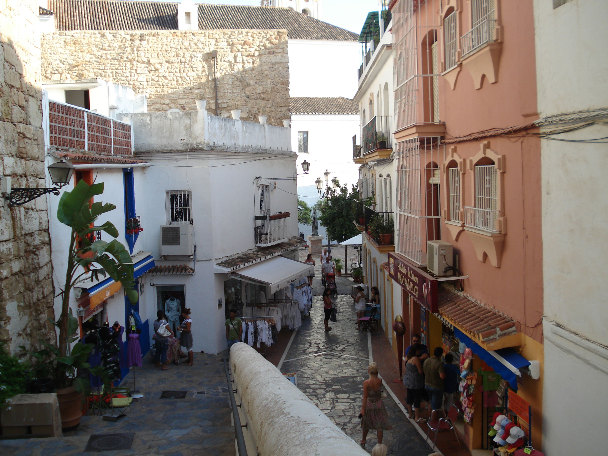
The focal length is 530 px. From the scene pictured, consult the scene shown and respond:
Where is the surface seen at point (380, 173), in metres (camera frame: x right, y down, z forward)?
(2.59, -1.85, 18.03)

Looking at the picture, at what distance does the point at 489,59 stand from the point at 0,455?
26.2 ft

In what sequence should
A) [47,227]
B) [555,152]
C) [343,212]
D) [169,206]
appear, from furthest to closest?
1. [343,212]
2. [169,206]
3. [47,227]
4. [555,152]

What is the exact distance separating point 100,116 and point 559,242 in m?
10.5

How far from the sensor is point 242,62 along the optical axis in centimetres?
2445

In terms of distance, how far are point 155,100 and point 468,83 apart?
738 inches

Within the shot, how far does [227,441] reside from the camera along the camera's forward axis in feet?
24.6

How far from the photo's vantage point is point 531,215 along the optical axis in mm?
6629

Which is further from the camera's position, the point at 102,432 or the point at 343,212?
the point at 343,212

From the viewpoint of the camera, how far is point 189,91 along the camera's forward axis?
24500 millimetres

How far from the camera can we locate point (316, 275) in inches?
1136

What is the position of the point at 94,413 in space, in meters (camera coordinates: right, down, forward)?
(-3.77, 3.32, 9.58)

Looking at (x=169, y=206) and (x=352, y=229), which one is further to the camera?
(x=352, y=229)

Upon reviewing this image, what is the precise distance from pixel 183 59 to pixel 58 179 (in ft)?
57.5

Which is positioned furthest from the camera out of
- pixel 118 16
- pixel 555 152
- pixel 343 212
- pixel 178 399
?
pixel 118 16

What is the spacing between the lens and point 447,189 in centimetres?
981

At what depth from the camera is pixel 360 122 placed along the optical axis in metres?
24.7

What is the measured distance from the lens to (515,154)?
6980 mm

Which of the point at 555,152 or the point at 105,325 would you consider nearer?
the point at 555,152

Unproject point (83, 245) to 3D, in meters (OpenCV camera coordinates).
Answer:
(-3.64, 0.29, 8.80)

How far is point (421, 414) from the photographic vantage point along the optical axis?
991 cm

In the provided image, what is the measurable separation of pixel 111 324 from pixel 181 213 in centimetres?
421

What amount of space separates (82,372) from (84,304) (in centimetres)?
173
